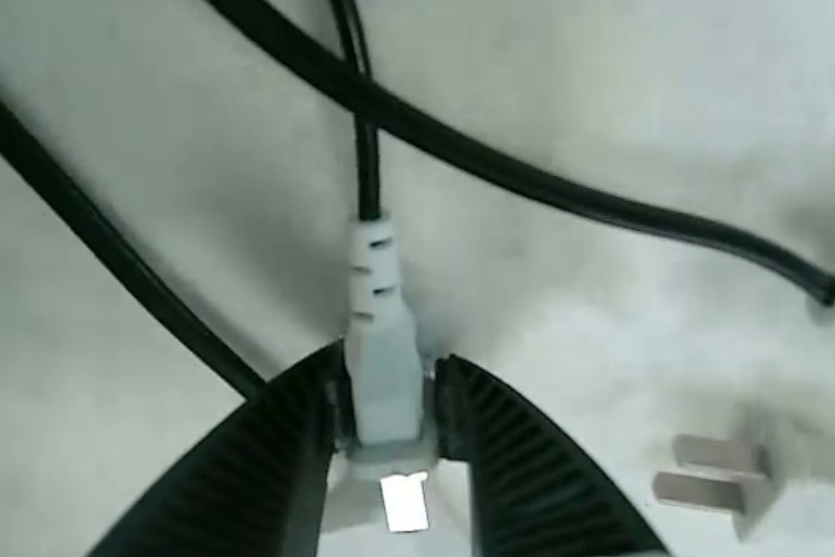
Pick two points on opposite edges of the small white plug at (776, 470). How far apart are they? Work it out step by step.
Physical span ≈ 2.1 cm
Edge pixels: (774, 416), (779, 535)
Apparent span = √((779 - 774)² + (535 - 416)²) = 119 px
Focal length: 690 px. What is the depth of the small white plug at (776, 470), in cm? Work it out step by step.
Depth = focal length × physical span / apparent span = 690 × 2.1 / 119 = 12.2 cm
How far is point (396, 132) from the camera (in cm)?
10.3
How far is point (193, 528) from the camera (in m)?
0.088
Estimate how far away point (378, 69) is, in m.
0.103
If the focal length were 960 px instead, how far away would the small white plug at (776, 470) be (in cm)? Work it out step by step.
Depth = focal length × physical span / apparent span = 960 × 2.1 / 119 = 16.9 cm
